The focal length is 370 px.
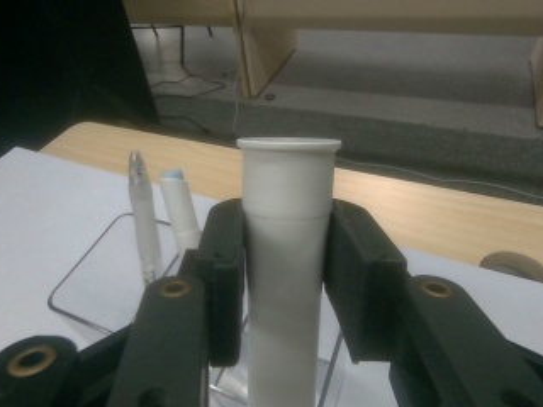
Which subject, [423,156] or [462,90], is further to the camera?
[462,90]

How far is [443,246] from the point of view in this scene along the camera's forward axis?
1.019 feet

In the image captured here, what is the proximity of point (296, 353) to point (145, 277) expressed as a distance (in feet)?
0.422

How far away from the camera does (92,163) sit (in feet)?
1.455

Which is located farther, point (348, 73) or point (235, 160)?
point (348, 73)

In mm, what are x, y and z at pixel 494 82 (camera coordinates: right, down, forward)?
(978, -533, 1664)

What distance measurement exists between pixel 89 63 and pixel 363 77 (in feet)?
4.052

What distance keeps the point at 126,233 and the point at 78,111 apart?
123.5 centimetres

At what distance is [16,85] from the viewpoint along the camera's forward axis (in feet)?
3.168

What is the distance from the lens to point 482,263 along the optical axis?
29.6cm

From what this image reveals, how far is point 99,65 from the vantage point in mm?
1185

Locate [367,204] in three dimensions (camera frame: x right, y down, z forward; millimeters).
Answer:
(90, 1, 352)

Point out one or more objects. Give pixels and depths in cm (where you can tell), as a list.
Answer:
- white pen [180, 212]: 16.7 cm
- white tube [287, 255]
- clear pen [143, 216]

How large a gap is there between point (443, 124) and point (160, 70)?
1520 mm

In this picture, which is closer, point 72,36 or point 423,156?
point 72,36

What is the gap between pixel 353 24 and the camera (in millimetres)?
1438

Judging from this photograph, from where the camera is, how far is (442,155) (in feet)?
4.487

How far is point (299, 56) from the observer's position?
202.4 centimetres
